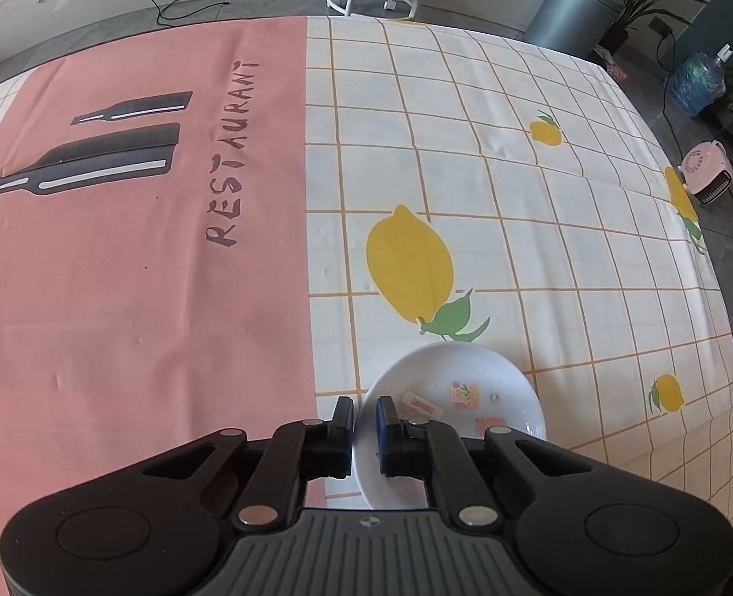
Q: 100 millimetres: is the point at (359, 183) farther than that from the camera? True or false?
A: true
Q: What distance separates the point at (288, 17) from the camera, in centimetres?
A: about 26.6 centimetres
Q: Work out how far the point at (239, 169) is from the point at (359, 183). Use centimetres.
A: about 7.0 centimetres
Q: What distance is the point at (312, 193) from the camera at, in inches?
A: about 7.9 inches
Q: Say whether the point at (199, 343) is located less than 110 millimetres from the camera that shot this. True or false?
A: false
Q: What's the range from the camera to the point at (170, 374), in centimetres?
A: about 15.6 centimetres
